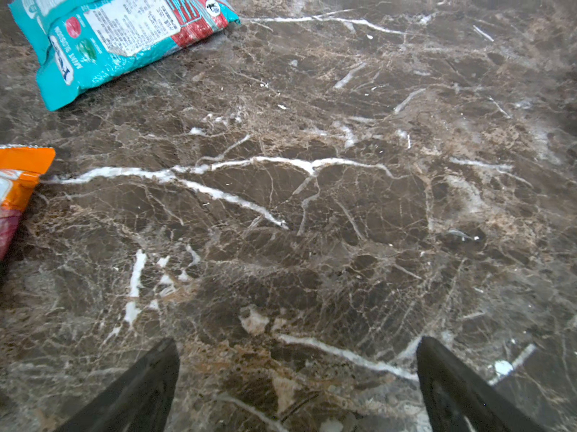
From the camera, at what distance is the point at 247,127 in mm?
188

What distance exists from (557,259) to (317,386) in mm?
171

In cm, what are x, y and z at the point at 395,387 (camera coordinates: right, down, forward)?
(5.6, 8.4, 12.5)

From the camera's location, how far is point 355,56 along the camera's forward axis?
8.71 inches

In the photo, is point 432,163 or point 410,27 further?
point 410,27

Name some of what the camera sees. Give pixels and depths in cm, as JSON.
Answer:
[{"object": "teal snack packet", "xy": [119, 41], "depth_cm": 19.1}]

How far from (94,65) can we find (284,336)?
0.230 meters

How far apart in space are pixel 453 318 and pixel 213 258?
0.145m

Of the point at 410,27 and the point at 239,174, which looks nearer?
the point at 239,174

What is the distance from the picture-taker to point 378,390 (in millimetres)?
125

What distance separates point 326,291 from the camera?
0.470 feet

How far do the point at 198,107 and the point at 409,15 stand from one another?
0.765 feet

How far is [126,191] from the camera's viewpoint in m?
0.167

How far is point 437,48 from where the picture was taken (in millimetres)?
228

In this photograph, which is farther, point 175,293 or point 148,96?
point 148,96

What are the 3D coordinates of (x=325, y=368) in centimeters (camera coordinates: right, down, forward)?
(2.0, 7.6, 12.8)

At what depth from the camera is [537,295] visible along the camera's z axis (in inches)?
5.62

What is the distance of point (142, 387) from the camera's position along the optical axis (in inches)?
2.98
